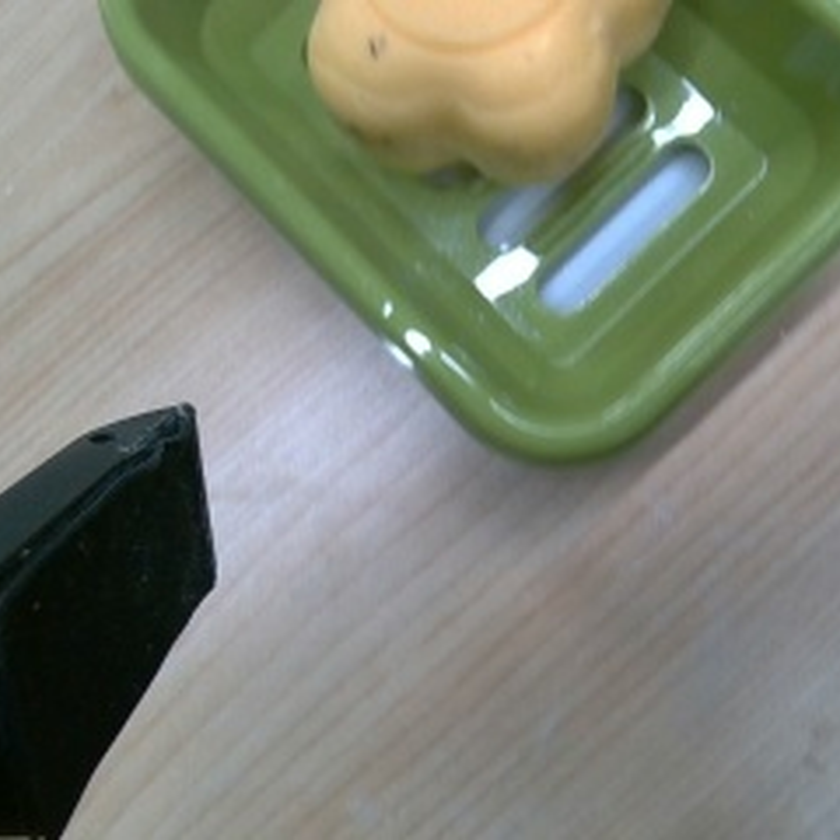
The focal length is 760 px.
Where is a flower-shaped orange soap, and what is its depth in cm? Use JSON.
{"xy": [460, 78], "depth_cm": 11.6}
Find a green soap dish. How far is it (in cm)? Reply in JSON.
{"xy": [561, 299], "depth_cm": 14.9}
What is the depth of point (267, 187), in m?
0.127
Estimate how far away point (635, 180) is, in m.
0.148
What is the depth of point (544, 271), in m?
0.149
